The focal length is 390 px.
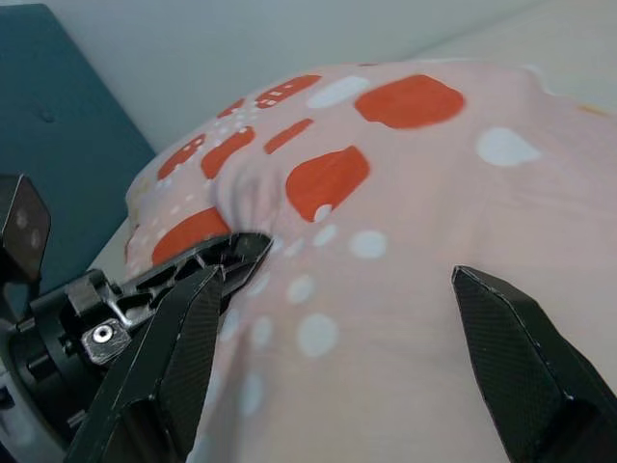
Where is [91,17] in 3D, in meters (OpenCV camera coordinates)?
(-0.481, -0.460, 0.869)

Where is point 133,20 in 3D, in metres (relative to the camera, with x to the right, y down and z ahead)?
(-0.379, -0.445, 0.852)

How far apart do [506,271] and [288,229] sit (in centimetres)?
8.6

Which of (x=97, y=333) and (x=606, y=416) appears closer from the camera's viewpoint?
(x=606, y=416)

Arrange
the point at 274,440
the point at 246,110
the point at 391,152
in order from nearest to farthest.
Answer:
the point at 274,440 < the point at 391,152 < the point at 246,110

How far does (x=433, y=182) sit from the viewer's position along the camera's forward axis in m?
0.145

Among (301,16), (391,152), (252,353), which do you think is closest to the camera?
(252,353)

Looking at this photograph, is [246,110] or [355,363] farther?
[246,110]

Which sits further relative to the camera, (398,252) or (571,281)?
(398,252)

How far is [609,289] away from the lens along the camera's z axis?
10.0cm

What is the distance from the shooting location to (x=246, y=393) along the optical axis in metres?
0.116

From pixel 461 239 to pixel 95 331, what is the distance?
0.127 meters

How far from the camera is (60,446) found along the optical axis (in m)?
0.124

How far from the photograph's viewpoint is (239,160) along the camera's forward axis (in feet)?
0.805

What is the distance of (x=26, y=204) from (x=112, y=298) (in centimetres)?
6.2

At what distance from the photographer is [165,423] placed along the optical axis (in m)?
0.068

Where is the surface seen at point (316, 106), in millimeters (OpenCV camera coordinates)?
(6, -75, 249)

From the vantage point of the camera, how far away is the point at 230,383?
12.1cm

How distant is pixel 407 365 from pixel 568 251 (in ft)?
0.189

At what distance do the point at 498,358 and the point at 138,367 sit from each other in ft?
0.242

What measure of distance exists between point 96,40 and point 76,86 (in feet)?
0.386

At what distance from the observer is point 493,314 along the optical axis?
8.9 cm

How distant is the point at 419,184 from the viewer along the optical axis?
14.6 centimetres
